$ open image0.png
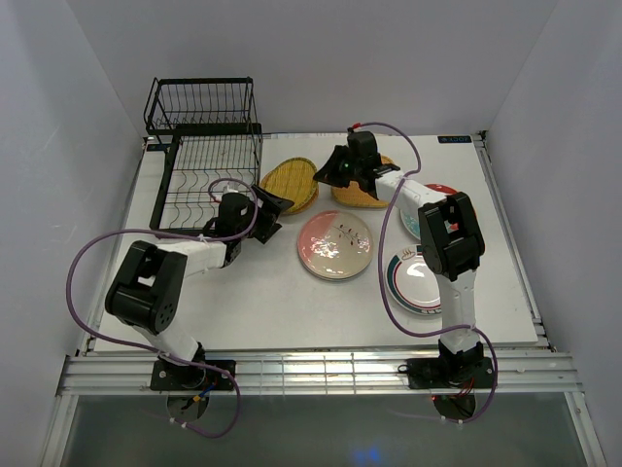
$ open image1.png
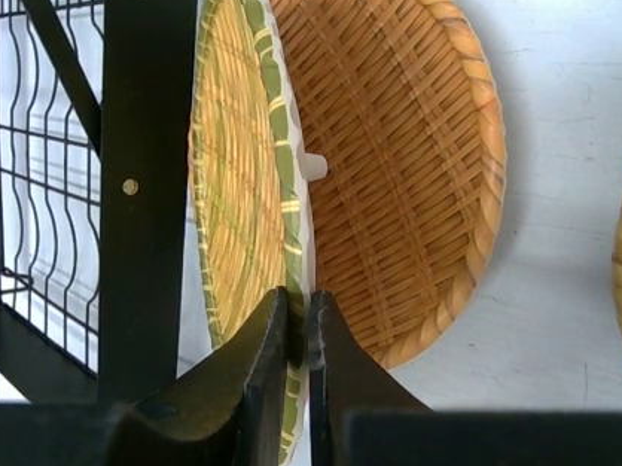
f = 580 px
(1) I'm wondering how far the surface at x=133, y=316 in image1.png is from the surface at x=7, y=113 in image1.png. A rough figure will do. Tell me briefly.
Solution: ~11 inches
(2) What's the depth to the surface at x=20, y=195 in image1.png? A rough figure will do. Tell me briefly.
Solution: Roughly 19 inches from the viewpoint.
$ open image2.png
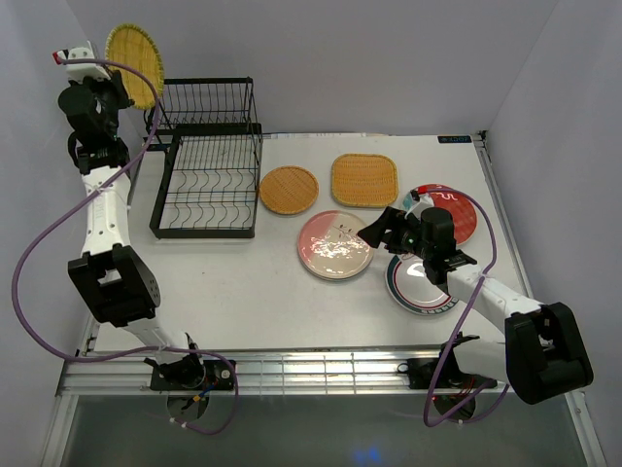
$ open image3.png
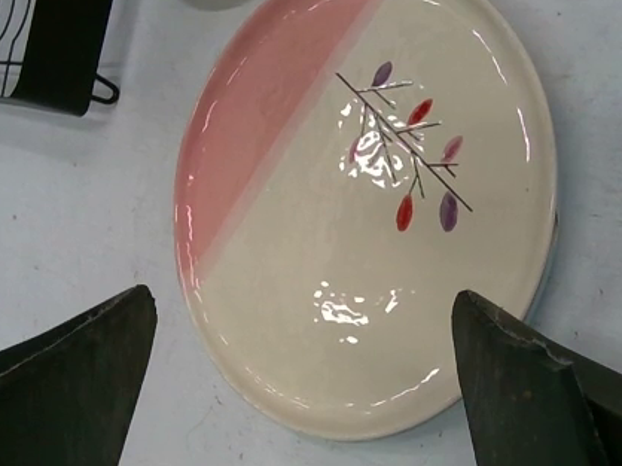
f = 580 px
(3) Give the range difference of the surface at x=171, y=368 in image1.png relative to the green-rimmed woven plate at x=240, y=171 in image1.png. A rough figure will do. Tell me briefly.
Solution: It's 4 inches deeper.
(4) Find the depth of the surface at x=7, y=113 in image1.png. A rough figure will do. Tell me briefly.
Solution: Looks like 19 inches.
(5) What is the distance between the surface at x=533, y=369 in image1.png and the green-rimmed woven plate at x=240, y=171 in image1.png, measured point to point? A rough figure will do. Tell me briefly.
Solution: They're about 6 inches apart.
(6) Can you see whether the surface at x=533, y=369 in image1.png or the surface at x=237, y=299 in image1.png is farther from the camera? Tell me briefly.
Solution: I think the surface at x=237, y=299 in image1.png.
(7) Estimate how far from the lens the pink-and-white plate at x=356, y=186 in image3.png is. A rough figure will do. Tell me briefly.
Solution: It's about 10 inches away.
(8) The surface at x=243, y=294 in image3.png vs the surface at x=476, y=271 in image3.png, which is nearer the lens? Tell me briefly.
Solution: The surface at x=476, y=271 in image3.png is nearer the lens.
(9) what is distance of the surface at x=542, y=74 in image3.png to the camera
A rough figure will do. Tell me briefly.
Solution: Looks like 9 inches.
